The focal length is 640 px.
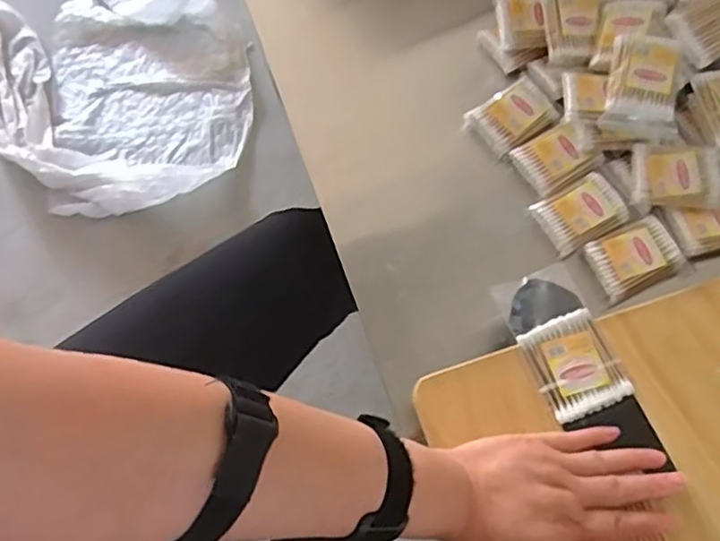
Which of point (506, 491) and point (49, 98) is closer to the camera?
point (506, 491)

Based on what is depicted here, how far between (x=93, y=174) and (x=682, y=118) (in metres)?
0.917

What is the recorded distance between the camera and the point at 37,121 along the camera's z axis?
46.41 inches

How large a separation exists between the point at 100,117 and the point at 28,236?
257 mm

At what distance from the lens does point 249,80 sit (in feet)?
3.932

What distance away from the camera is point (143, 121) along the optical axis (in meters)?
1.206

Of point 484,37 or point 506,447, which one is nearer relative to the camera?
point 506,447

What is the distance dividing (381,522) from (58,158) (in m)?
0.975

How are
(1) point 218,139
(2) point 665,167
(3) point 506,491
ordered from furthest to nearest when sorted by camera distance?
(1) point 218,139
(2) point 665,167
(3) point 506,491

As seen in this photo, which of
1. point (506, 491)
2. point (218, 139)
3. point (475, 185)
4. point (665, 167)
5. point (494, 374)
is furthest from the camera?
point (218, 139)

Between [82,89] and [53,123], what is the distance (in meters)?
0.088

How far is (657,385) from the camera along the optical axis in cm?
48.5

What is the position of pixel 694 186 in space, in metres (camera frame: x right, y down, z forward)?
(0.296, -0.074, 0.568)

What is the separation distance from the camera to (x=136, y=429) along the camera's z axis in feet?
0.841

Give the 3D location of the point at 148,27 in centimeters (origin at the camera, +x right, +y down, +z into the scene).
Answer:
(-41.5, -47.7, 125.9)

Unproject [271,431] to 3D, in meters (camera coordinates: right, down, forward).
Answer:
(-0.042, 0.077, 0.308)

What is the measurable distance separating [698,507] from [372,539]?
0.243 meters

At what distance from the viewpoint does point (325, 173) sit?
0.638 metres

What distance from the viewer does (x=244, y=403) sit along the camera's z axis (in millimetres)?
306

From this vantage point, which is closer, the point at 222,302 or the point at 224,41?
the point at 222,302

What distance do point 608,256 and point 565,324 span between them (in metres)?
0.103

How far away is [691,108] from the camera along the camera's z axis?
0.602 meters

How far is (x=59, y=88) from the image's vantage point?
3.988 feet
